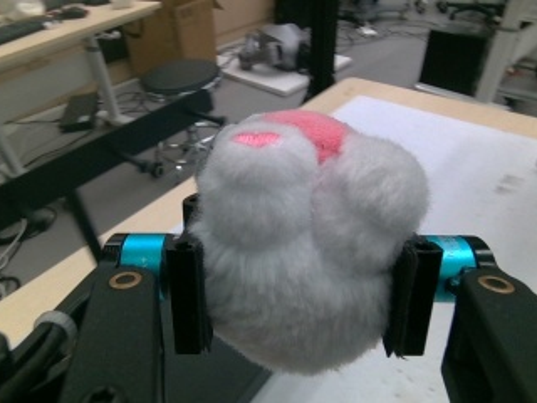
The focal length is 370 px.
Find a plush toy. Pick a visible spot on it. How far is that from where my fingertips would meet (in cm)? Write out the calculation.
Where the fingertips would meet: at (283, 225), depth ≈ 11.4 cm
Plush toy: at (312, 188), depth ≈ 7.8 cm
Forward = object depth - fingertip depth = 7.8 - 11.4 = -3.6 cm
Right of the fingertips ≈ 0.3 cm
Down from the fingertips ≈ -1.0 cm
Straight-line distance = √(forward² + right² + down²) = √((-3.6)² + 0.3² + (-1.0)²) = 3.7 cm
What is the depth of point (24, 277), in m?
1.268
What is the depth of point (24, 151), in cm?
193.0
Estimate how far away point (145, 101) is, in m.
2.312
